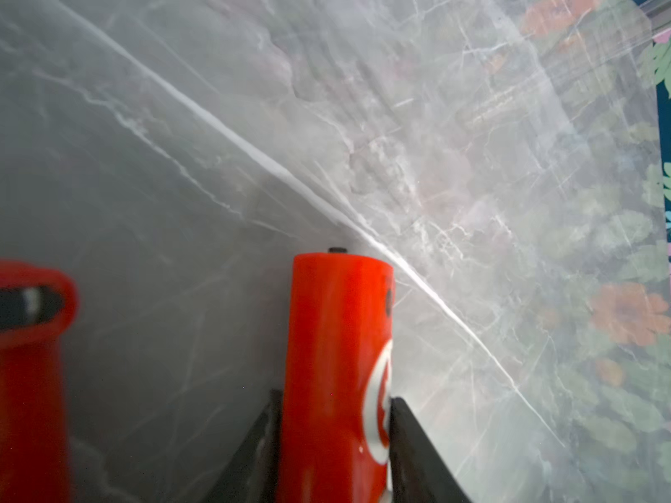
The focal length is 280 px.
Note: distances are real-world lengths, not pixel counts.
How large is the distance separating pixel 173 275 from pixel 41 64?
2.38 inches

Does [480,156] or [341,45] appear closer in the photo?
[341,45]

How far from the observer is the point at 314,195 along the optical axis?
109mm

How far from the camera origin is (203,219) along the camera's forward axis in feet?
0.298

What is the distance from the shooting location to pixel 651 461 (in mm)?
261

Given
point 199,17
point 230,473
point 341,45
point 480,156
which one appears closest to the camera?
point 230,473

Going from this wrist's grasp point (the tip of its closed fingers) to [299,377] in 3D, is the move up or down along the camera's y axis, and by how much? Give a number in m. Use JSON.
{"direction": "up", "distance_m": 0.018}

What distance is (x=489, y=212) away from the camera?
6.35 inches

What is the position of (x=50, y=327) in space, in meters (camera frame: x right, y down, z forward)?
(-0.071, 0.018, 0.071)

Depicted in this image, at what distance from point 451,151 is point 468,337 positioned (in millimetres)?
93

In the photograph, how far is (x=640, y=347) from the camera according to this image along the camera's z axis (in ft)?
0.856

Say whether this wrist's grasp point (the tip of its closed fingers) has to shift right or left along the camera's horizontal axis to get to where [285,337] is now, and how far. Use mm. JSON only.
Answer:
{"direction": "left", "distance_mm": 20}

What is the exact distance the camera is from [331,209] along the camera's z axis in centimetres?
11.3

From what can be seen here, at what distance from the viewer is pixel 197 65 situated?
9.3 cm

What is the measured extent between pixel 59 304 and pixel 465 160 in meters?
0.174

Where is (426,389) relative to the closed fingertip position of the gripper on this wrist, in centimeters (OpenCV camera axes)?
(4.1, 1.0, 3.6)

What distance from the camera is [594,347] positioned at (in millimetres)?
215

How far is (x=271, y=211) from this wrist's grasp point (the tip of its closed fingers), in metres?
0.069

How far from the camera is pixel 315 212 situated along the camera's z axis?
109 mm

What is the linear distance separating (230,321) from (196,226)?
3.0 cm

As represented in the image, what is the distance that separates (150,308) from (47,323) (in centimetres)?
2.1

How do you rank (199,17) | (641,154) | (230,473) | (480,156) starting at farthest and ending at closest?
1. (641,154)
2. (480,156)
3. (199,17)
4. (230,473)

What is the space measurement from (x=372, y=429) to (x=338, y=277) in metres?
0.039

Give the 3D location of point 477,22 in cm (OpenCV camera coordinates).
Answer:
(8.5, -12.8, 16.7)

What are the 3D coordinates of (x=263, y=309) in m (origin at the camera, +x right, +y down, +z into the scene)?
(-0.025, 0.019, 0.098)

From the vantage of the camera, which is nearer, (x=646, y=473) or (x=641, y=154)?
(x=646, y=473)

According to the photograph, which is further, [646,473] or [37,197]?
[646,473]
